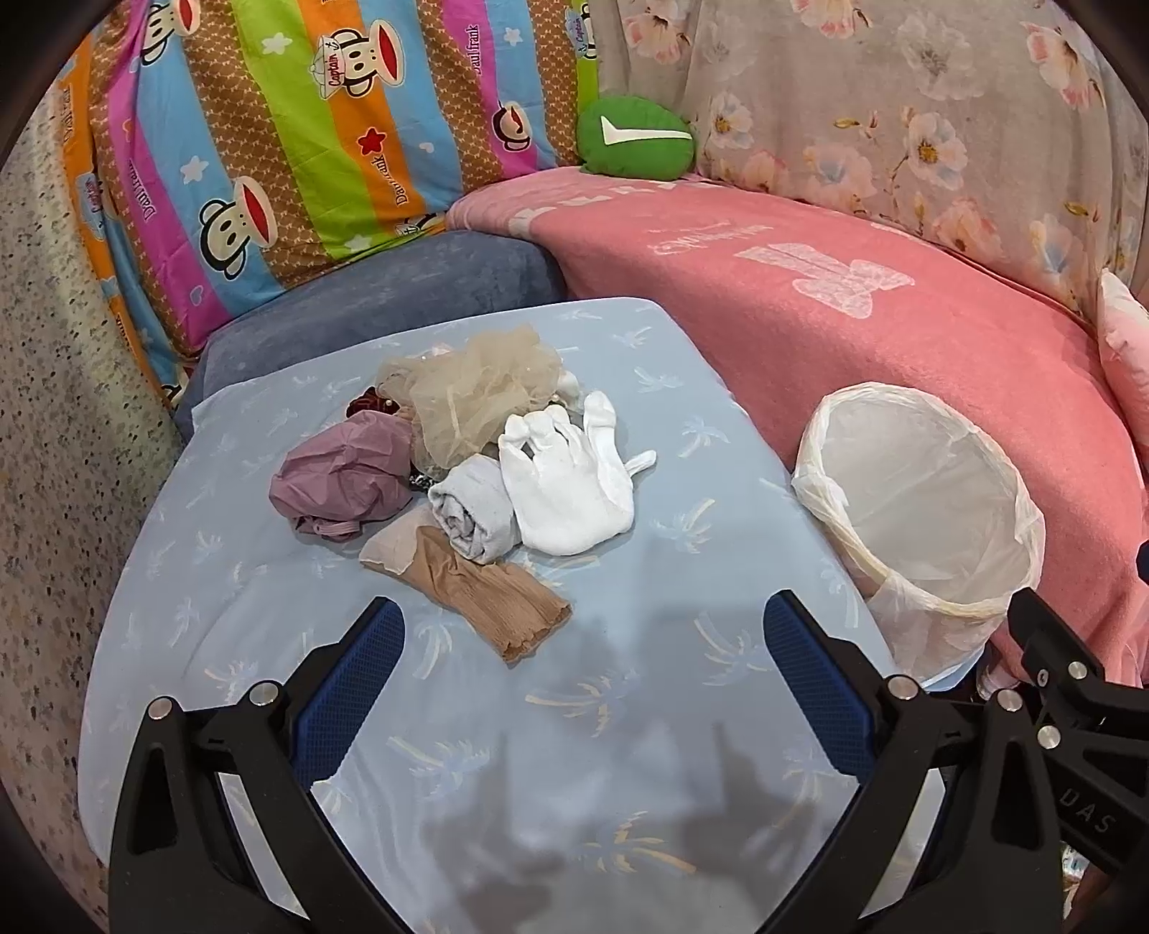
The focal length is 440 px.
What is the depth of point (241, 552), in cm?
28.5
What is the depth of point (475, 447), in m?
0.276
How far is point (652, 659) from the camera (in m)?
0.222
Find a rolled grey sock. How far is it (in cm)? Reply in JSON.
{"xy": [470, 514], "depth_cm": 25.4}
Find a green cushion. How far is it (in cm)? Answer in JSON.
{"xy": [635, 136], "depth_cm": 100.0}
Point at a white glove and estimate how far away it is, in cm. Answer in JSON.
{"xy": [567, 478], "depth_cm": 26.7}
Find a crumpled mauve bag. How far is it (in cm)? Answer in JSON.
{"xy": [345, 478], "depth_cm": 25.7}
